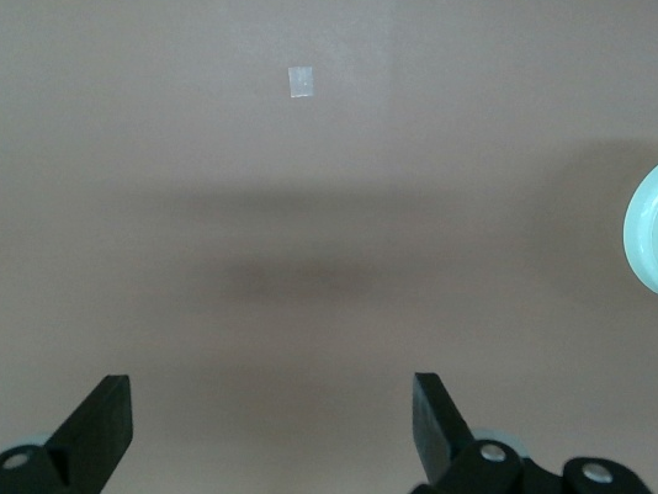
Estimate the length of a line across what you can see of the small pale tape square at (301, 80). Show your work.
Actual size ≈ 3.1 cm
Edges: (301, 67), (301, 97)
Apparent size = 97 − 67 = 30 px
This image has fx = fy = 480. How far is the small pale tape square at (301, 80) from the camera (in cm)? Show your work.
Distance from the camera = focal length × actual size / apparent size = 480 × 3.1 / 30 = 49.6 cm
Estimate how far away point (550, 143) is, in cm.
50.0
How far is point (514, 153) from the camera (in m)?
0.503
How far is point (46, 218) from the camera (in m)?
0.526
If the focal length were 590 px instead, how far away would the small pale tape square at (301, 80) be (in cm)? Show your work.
Distance from the camera = focal length × actual size / apparent size = 590 × 3.1 / 30 = 61.0 cm
